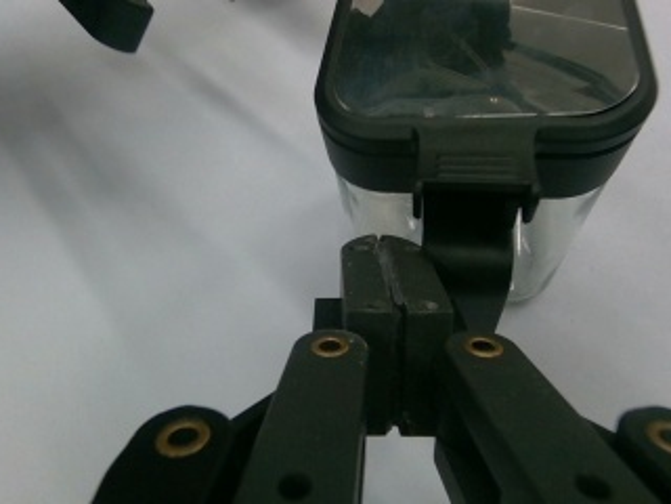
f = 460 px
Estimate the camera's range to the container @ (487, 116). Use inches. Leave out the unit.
3.7
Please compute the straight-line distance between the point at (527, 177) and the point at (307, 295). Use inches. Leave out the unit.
4.1
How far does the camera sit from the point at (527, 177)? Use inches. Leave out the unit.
3.6
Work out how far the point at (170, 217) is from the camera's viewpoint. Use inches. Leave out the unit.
8.3
